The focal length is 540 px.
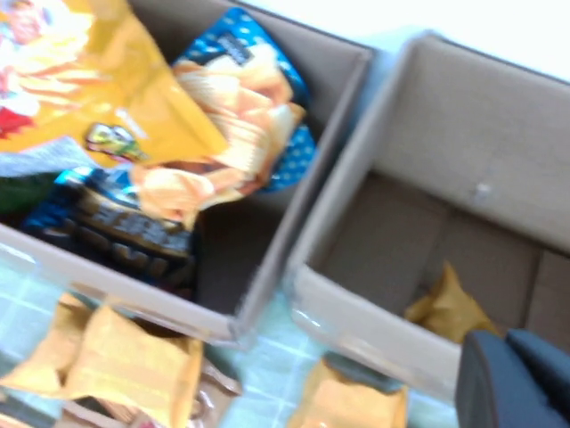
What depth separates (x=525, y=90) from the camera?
0.331 m

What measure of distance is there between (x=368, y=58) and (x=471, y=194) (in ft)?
0.563

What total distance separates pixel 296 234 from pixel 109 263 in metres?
0.140

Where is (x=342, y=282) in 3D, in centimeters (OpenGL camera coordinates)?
(5.3, -5.0, -48.0)

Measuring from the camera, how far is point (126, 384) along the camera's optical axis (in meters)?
0.375

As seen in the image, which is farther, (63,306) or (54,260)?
(63,306)

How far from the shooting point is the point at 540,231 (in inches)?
18.60

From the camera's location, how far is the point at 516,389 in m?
0.091

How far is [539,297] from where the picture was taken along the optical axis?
18.72 inches

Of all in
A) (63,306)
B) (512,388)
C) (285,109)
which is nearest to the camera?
(512,388)

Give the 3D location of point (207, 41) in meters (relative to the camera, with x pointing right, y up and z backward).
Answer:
(-0.052, 0.128, -0.378)

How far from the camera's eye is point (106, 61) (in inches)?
11.37

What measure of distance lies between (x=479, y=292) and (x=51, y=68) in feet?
1.238

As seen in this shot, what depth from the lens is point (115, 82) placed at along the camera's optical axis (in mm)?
294

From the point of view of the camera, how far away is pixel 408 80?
36.0 centimetres

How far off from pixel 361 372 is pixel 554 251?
0.213 meters

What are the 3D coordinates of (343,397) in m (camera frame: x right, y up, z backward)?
(0.045, -0.128, -0.404)

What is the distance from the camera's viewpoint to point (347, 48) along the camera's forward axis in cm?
37.5

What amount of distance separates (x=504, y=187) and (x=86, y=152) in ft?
1.023

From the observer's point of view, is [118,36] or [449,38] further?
[449,38]

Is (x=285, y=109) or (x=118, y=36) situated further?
(x=285, y=109)

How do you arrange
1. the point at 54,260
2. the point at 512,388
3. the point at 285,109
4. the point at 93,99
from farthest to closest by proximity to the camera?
the point at 285,109
the point at 54,260
the point at 93,99
the point at 512,388

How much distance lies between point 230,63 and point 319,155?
0.330ft
